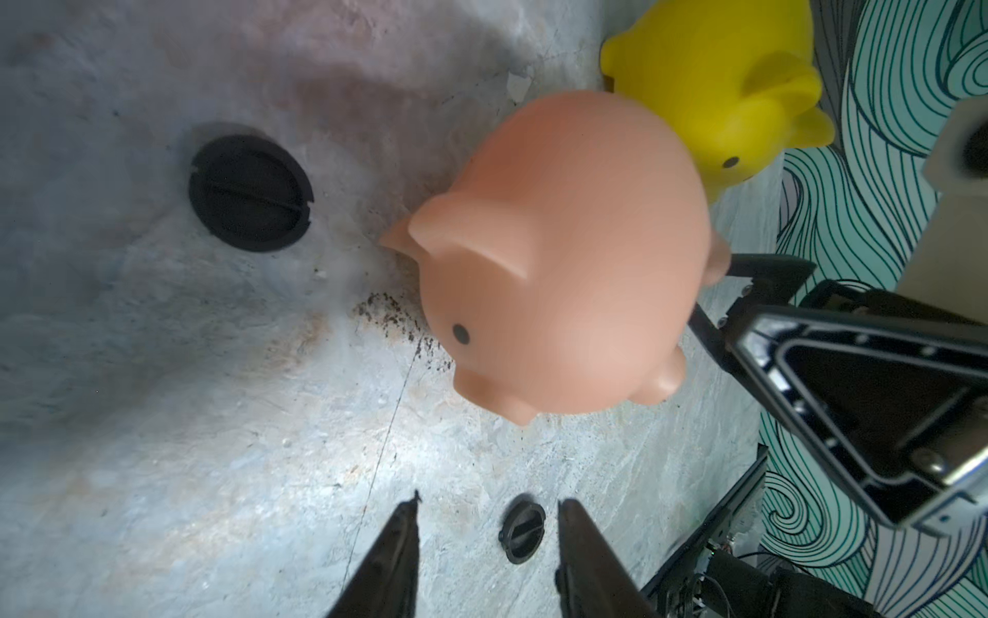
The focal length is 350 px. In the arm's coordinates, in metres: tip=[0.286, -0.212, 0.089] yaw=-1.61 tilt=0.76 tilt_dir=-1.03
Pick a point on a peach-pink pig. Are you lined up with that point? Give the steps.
Peach-pink pig: at (566, 256)
Where the gripper would land if lowered vertically: (376, 421)
Gap right in the image ≈ 0.018 m
Gap up in the image ≈ 0.065 m
Image right, in the arm's axes = (cos(yaw), sin(yaw)) = (cos(-1.61), sin(-1.61)) = (-0.039, -0.999)
Image up, in the arm's axes = (-sin(yaw), cos(yaw)) = (0.999, -0.039)
Move = gap right · image right + gap up · image up = 0.018 · (-0.039, -0.999) + 0.065 · (0.999, -0.039) = (0.064, -0.021) m
Target = tip + move = (0.286, -0.212) + (0.064, -0.021) = (0.350, -0.233) m
Length of the move = √(0.064² + (-0.021)²) = 0.067 m
Lined up (within 0.02 m)? 0.067 ≥ 0.02, so no
